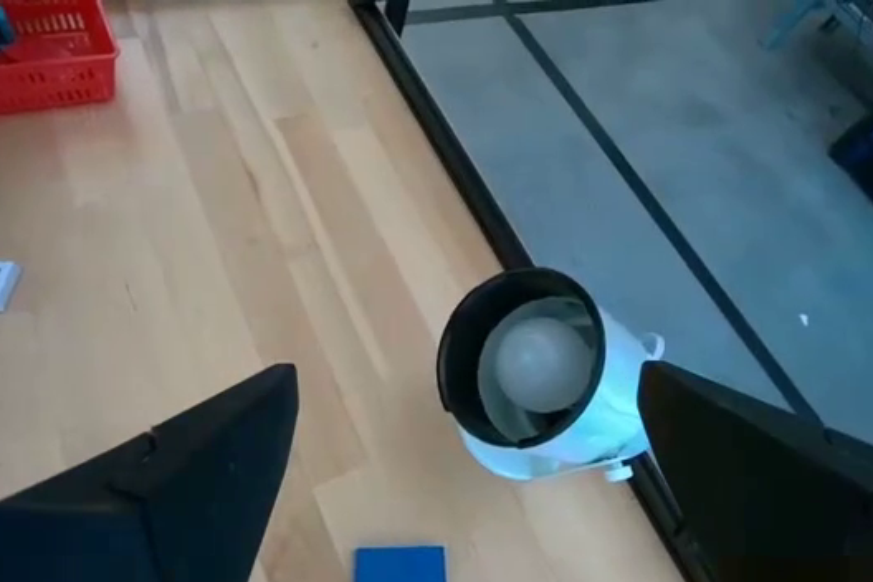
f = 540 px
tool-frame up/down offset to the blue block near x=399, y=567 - 10 in down
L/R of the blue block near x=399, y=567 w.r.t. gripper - left
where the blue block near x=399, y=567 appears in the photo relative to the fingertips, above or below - below
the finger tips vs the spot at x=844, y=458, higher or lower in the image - higher
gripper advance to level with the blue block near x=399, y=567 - 7 in
